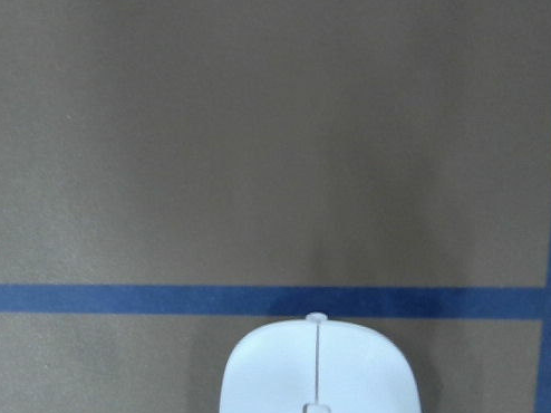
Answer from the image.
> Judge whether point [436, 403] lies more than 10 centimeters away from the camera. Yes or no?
yes
